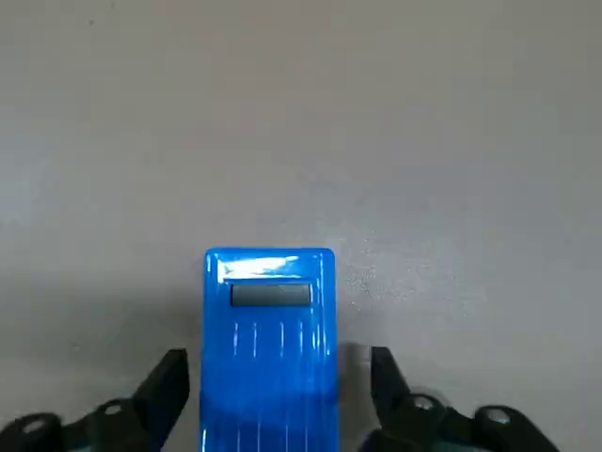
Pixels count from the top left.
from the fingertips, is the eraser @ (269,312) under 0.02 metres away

nope

